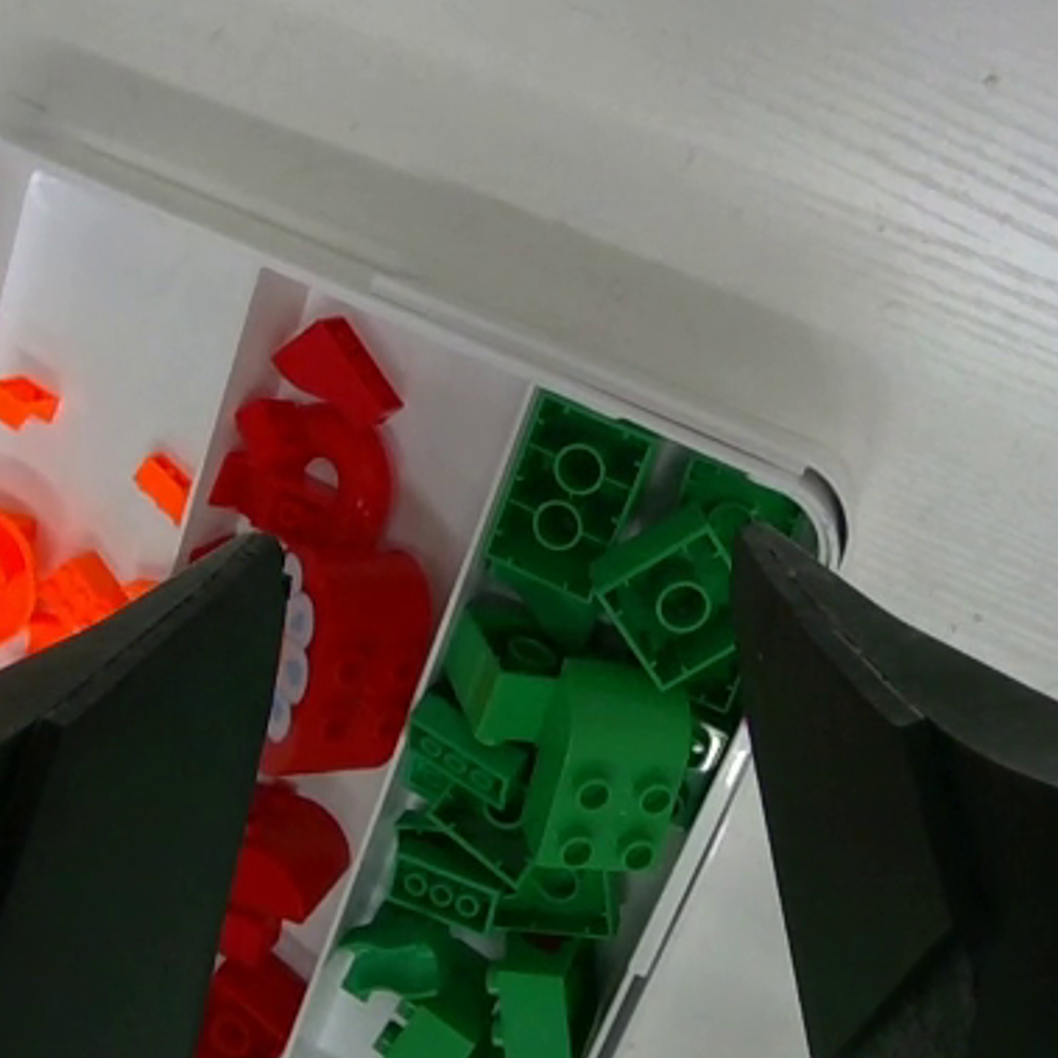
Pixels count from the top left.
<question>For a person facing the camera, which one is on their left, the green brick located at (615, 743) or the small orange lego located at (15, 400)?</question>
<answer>the green brick</answer>
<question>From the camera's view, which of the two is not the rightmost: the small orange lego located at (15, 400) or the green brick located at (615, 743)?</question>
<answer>the small orange lego</answer>
